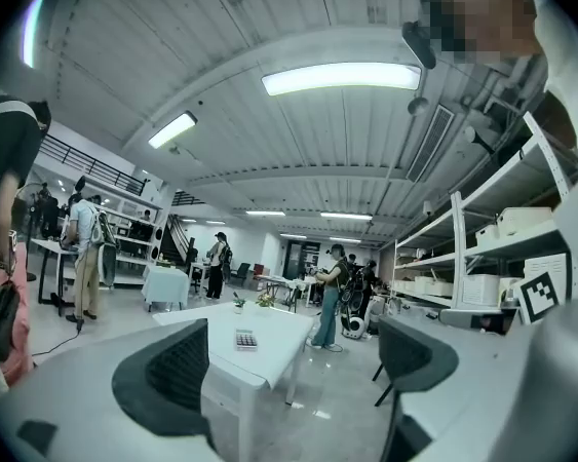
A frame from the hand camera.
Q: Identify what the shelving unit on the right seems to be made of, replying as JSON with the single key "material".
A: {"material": "metal"}
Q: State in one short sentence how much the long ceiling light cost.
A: I can't tell the light's cost from the photo.
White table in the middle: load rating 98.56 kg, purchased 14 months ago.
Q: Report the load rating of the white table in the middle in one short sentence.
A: The white table's load rating is 98.56 kg.
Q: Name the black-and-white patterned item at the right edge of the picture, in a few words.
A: A square fiducial marker
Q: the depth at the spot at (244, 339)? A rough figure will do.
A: 0.5 m.
